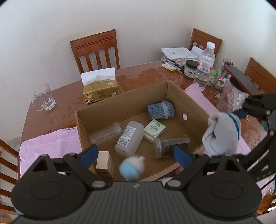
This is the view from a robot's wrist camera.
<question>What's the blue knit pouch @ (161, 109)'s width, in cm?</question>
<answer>To grasp the blue knit pouch @ (161, 109), the gripper must open about 5.4 cm.</answer>
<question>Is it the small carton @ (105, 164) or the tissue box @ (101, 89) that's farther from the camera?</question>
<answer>When the small carton @ (105, 164) and the tissue box @ (101, 89) are compared by camera distance, the farther is the tissue box.</answer>
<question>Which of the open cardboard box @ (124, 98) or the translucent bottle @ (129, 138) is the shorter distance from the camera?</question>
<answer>The open cardboard box @ (124, 98) and the translucent bottle @ (129, 138) differ in depth, and the closer of them is the translucent bottle.</answer>
